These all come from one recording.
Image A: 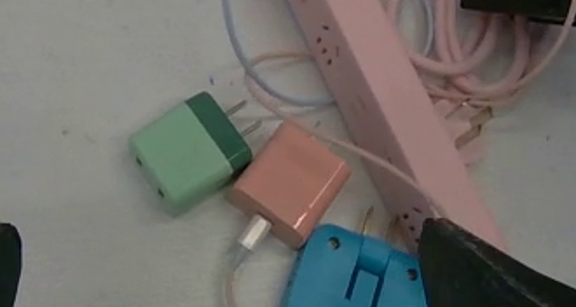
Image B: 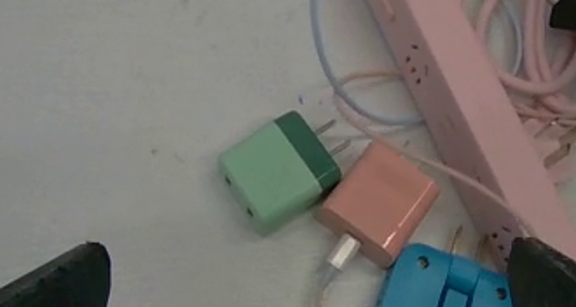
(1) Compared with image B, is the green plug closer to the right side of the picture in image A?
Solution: No.
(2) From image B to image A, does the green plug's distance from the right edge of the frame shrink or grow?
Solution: Grow.
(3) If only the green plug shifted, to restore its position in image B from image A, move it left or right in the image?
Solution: Right.
